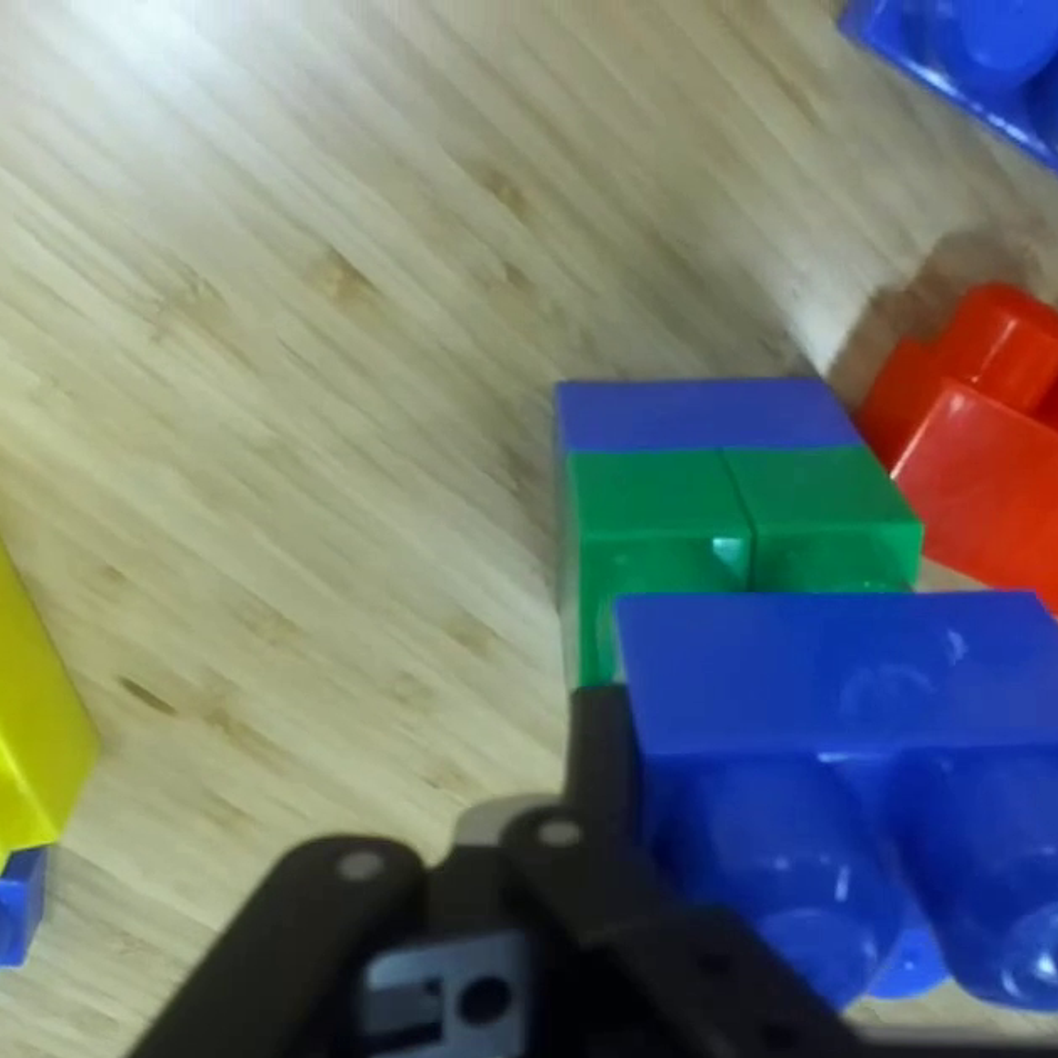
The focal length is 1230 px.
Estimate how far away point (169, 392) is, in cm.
27.7
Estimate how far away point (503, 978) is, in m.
0.12
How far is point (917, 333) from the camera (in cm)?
28.8
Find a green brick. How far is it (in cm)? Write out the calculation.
Position in the image: (835, 518)
Opposite edges: (751, 518), (917, 518)
Size in pixels = 917 - 751 = 166 px
True size: about 2.9 cm
Depth = focal length * true size / size in pixels = 1230 * 2.9 / 166 = 21.5 cm
